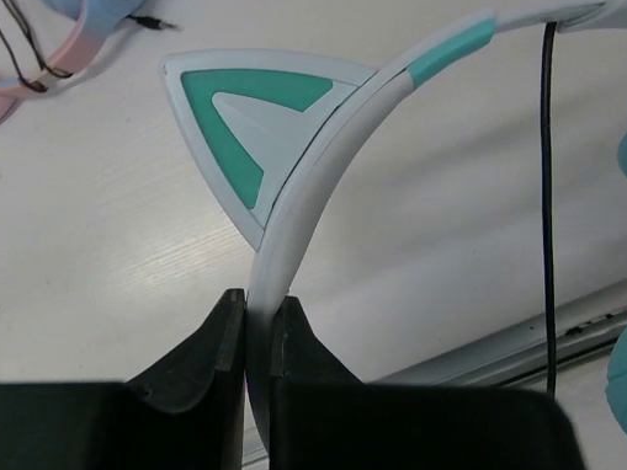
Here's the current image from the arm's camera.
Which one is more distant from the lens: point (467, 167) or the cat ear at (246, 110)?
point (467, 167)
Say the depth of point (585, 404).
approximately 35.2 centimeters
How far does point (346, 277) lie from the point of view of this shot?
approximately 36.5 centimeters
